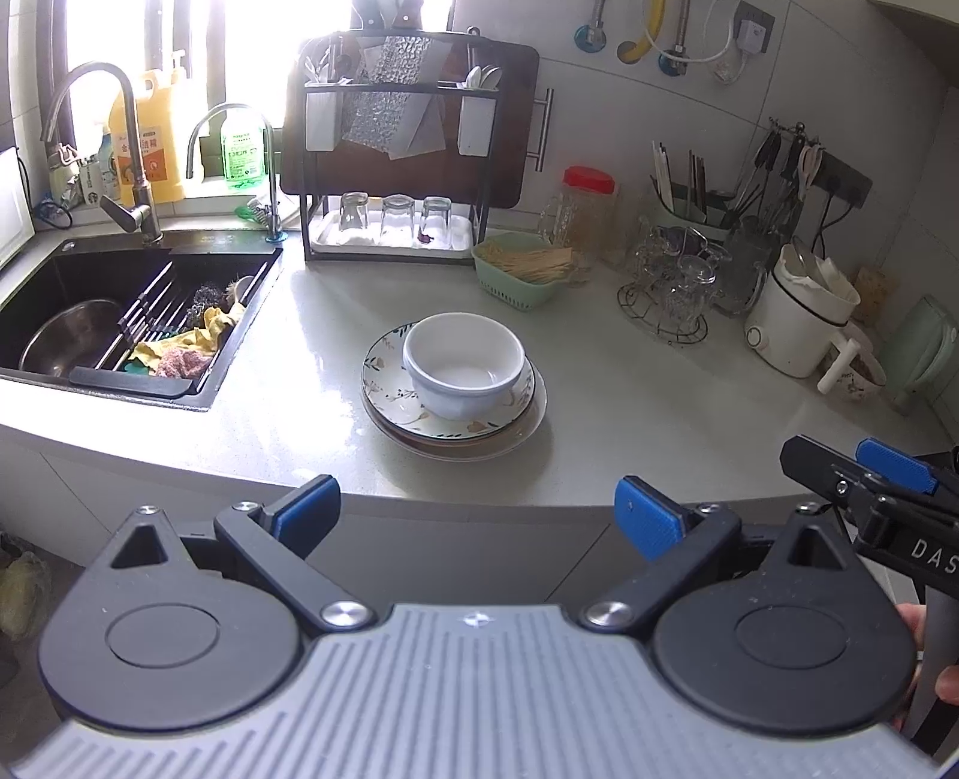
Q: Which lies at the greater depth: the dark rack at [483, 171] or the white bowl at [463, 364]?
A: The dark rack, it's more distant.
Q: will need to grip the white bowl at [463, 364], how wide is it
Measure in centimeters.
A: 12.1 centimeters, roughly.
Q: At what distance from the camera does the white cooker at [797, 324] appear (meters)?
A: That's 0.593 meters.
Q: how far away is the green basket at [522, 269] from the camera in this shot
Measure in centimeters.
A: 63.7 centimeters.
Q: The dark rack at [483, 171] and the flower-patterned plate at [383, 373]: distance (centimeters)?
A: ~35.1 centimeters
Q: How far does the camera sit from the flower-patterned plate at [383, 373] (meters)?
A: Estimated at 0.484 meters.
